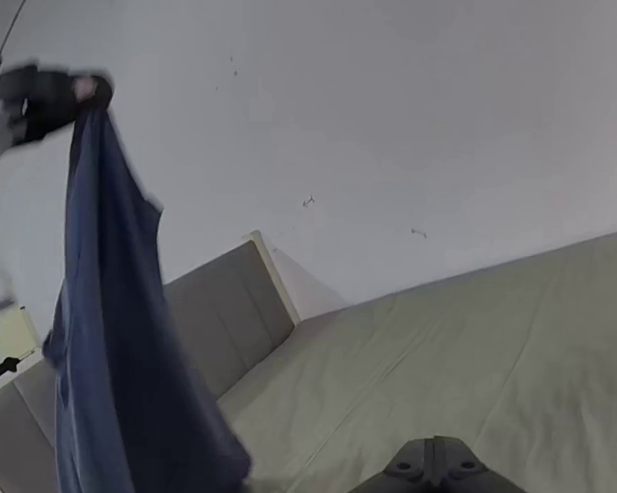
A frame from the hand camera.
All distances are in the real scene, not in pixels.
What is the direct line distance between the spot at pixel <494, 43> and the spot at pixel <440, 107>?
around 24.3 cm
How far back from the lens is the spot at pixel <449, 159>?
around 109.5 cm
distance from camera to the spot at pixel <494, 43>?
around 92.9 cm
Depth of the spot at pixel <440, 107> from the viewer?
around 106.4 cm
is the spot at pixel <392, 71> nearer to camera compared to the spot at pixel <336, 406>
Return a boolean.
false
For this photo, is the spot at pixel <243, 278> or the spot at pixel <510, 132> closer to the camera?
the spot at pixel <510, 132>
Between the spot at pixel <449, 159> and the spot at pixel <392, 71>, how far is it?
around 31.6 cm
